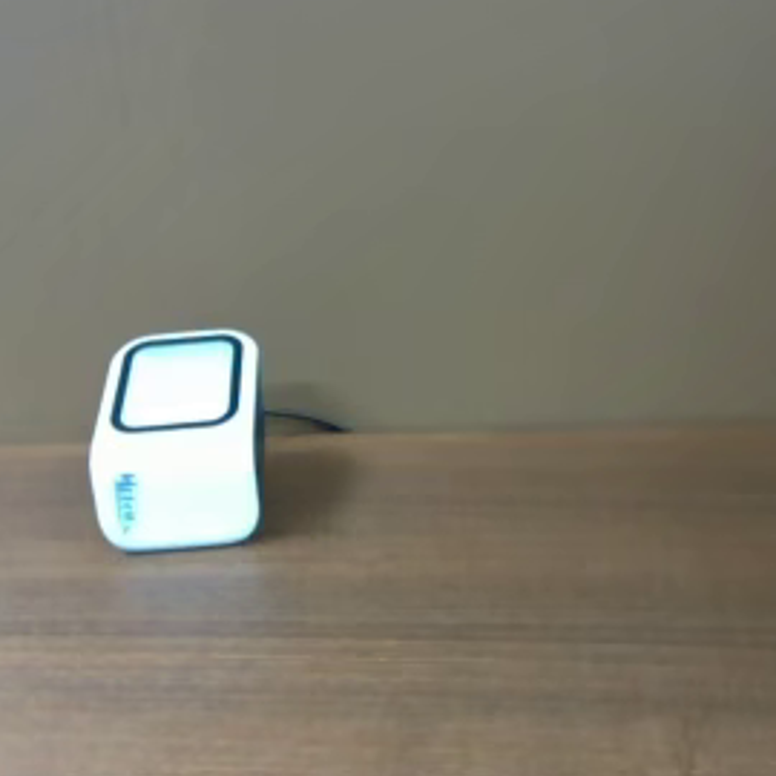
How wide does the hand have to open to take the white barcode scanner @ (176,446)? A rough figure will do.
about 0.09 meters
What is the depth value of the white barcode scanner @ (176,446)? A rough figure will do.
about 0.50 meters
